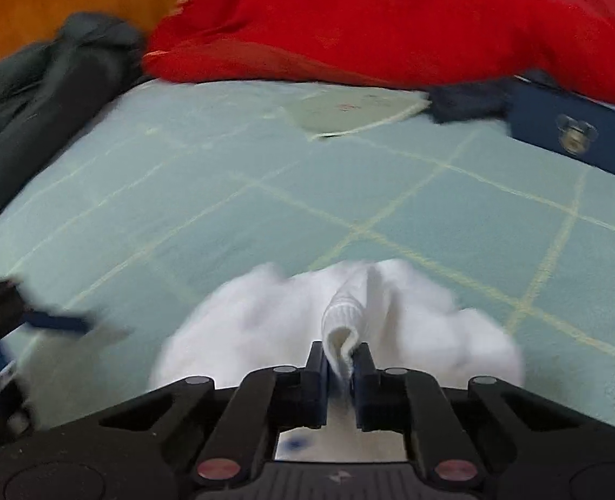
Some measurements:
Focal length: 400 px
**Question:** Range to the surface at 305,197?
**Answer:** 41.1 cm.

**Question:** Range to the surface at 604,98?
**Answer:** 47.9 cm.

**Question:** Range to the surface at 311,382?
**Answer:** 9.8 cm.

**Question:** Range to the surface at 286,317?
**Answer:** 18.0 cm.

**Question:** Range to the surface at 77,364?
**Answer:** 28.6 cm.

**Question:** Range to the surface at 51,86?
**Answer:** 62.4 cm.

